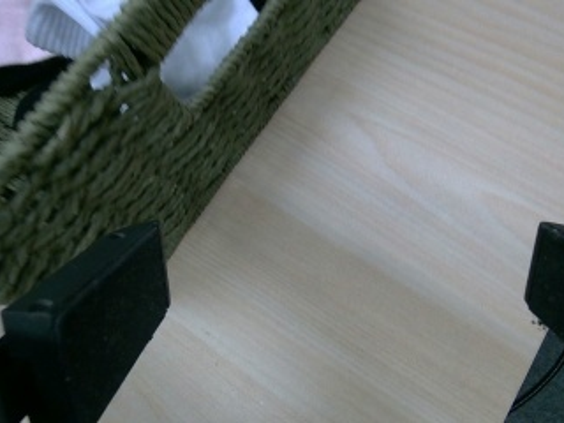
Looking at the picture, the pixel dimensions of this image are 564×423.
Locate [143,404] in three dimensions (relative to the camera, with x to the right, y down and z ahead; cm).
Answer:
(-7.0, 9.8, 19.9)

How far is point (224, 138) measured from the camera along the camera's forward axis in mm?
193

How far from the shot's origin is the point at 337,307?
197mm

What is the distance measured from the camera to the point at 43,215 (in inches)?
4.88

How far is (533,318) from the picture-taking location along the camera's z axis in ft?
0.596

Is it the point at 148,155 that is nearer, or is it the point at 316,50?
the point at 148,155

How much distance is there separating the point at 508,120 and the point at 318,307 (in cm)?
15.1

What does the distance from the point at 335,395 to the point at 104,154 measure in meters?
0.150

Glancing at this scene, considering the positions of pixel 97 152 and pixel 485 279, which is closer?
pixel 97 152

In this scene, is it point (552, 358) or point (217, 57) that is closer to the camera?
point (217, 57)

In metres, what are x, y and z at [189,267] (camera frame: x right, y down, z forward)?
(-0.050, 0.030, 0.213)

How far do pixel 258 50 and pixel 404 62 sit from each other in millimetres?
102

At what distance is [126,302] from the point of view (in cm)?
7.6

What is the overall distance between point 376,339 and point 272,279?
6.2 cm

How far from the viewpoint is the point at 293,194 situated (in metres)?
0.215

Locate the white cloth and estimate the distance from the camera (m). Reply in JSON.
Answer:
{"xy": [205, 44], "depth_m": 0.206}

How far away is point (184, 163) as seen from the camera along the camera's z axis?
17.4 cm

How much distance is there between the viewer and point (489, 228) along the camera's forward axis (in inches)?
7.70
